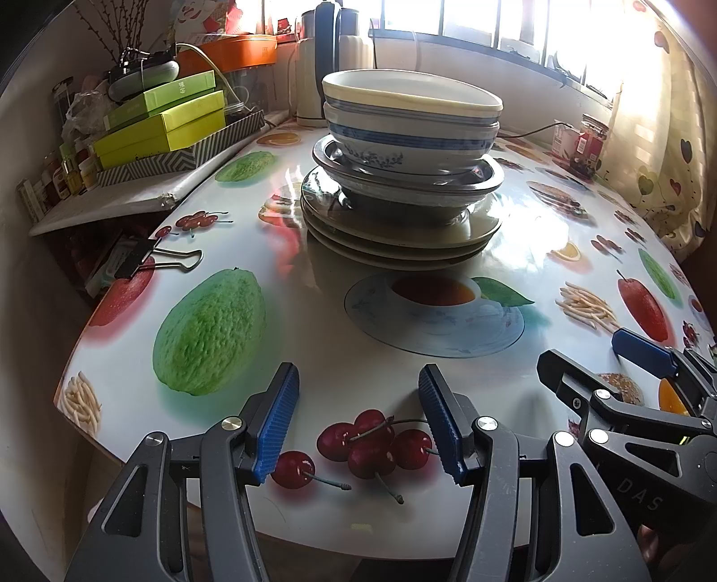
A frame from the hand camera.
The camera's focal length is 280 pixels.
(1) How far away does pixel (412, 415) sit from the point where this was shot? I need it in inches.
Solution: 5 inches.
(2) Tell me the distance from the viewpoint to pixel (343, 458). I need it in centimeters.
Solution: 10 centimeters.
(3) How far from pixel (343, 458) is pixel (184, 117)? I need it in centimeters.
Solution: 47 centimeters.
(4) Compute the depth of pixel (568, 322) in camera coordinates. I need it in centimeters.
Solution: 15 centimeters.
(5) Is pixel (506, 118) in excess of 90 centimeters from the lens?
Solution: No.
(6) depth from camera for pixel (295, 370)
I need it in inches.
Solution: 5 inches.
